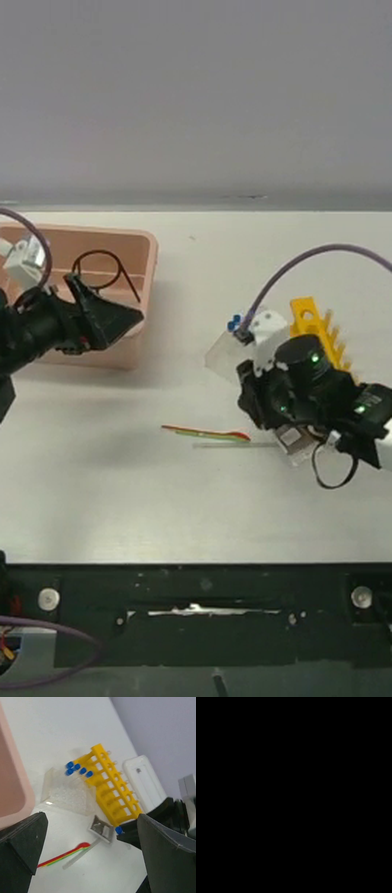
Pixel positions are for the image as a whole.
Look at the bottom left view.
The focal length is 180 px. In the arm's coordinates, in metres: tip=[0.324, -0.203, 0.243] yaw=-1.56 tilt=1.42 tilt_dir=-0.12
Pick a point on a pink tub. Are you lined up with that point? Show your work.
Pink tub: pixel (15, 778)
Spot straight below the gripper: (5, 852)
Offset right in the image ≈ -0.043 m (measured parallel to the ground, though from here the point appears right of the landing spot)
Offset up in the image ≈ 0.068 m
Image right, in the arm's axes = (cos(yaw), sin(yaw)) = (cos(-1.56), sin(-1.56)) = (0.011, -1.000)
Image up, in the arm's axes = (-sin(yaw), cos(yaw)) = (1.000, 0.011)
Move = offset right × image right + offset up × image up = -0.043 × (0.011, -1.000) + 0.068 × (1.000, 0.011) = (0.068, 0.044) m
Goal = tip + move = (0.324, -0.203) + (0.068, 0.044) = (0.392, -0.159) m
Distance to move = √(0.068² + 0.044²) = 0.081 m
Lined up (within 0.02 m)? 0.081 ≥ 0.02, so no
